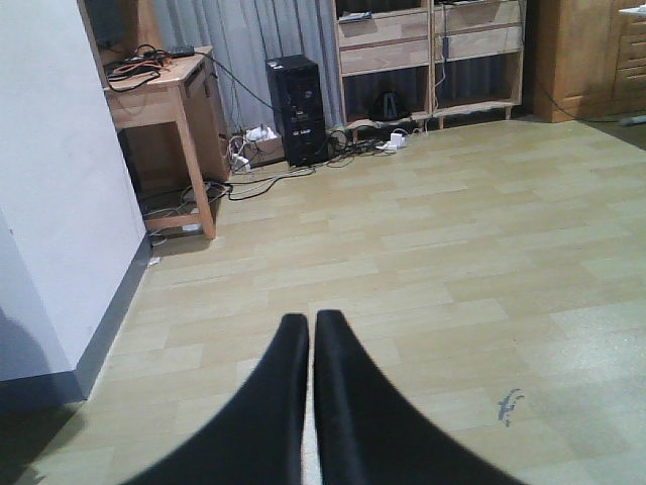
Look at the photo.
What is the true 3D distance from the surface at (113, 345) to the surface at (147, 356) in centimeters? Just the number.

15

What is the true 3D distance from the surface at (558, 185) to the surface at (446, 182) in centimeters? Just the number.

55

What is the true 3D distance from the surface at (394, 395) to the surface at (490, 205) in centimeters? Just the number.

207

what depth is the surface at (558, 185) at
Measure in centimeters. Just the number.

238

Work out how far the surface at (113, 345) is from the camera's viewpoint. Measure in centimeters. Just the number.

167

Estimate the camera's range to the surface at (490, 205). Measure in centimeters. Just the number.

203

